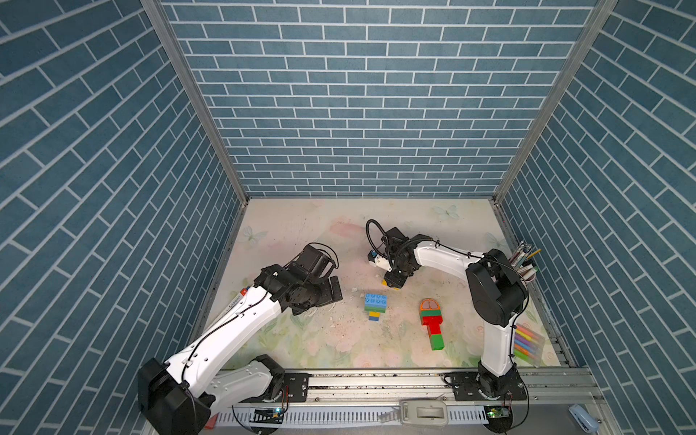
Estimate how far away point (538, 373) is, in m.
0.789
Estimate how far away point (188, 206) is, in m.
0.867
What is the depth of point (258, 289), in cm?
50.1
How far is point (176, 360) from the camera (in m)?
0.407
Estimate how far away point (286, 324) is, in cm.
87.3
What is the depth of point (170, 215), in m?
0.788
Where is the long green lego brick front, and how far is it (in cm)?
(423, 314), 89.4 cm
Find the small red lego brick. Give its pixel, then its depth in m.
(435, 327), 0.845 m
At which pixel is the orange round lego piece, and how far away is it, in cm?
(427, 304), 88.6 cm
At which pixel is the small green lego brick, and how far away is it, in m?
(437, 341), 0.821 m
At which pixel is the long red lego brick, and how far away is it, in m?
(427, 320), 0.860 m
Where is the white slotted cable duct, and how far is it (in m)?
(371, 415), 0.717 m
